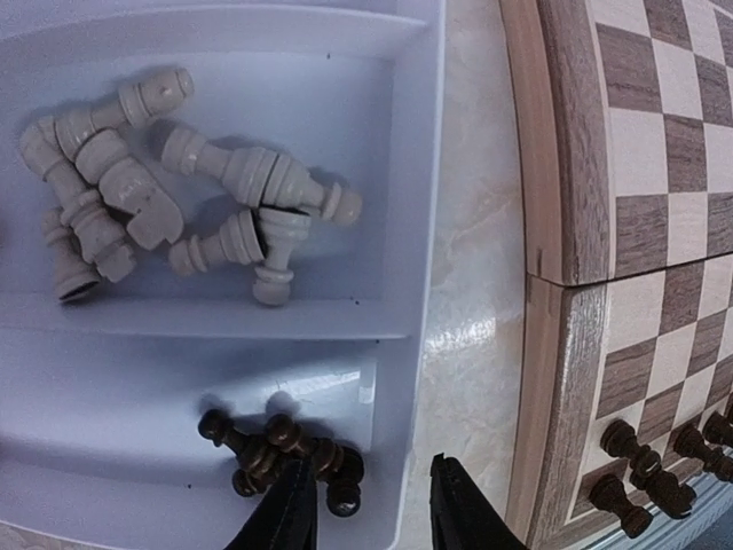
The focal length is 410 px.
**How far does the square brown-and-cream wooden chessboard @ (624, 80) sit to either side of the jaws (millimeters)? Roughly is fine.**
87 mm right

**how much to nudge the hand left or right for the white plastic tray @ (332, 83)
Measure in millimeters. Roughly is fine.**
12 mm left

**Say the move that gets the fingers lined up with the dark pawn @ (609, 497). Measure in millimeters. Roughly is fine.**
107 mm right and 64 mm down

**Which vertical way does the arm shift, in its camera's picture, to aim straight at the square brown-and-cream wooden chessboard @ (624, 80)?**
up

**What is the distance between the camera and the dark pawn @ (609, 497) (millimeters)? Roughly is fine.**
140 mm

**Range to the white plastic tray (millimeters)? Roughly is fine.**
114 mm

